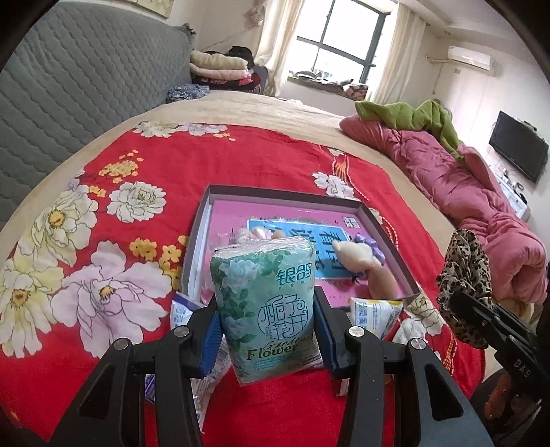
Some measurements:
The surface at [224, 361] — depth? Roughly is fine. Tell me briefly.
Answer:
The surface at [224, 361] lies at roughly 6 inches from the camera.
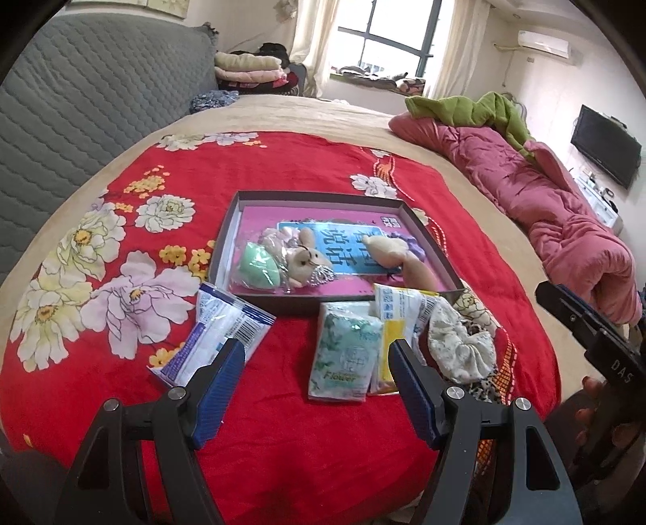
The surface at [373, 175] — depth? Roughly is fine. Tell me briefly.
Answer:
The surface at [373, 175] lies at roughly 22 inches from the camera.
